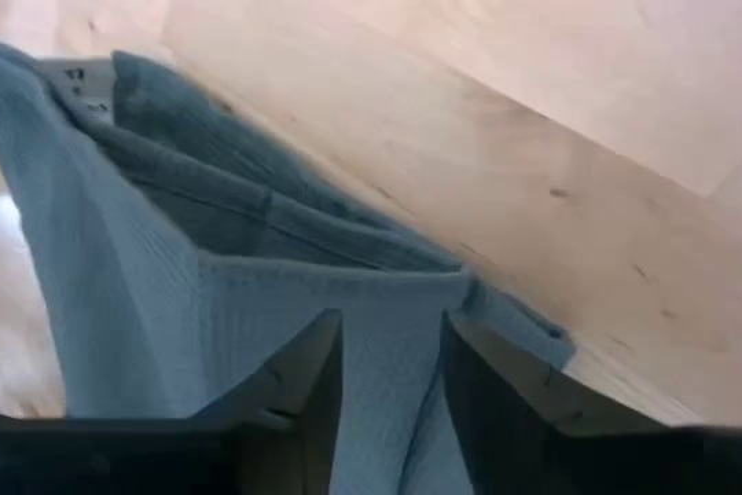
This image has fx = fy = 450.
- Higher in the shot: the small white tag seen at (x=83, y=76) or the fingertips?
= the small white tag seen at (x=83, y=76)
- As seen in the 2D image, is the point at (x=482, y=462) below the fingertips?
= yes
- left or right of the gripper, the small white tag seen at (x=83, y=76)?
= left
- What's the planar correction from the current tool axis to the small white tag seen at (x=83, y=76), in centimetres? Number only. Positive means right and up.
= (-13.5, 6.0)
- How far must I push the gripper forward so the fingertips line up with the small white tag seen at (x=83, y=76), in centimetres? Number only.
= 12.3
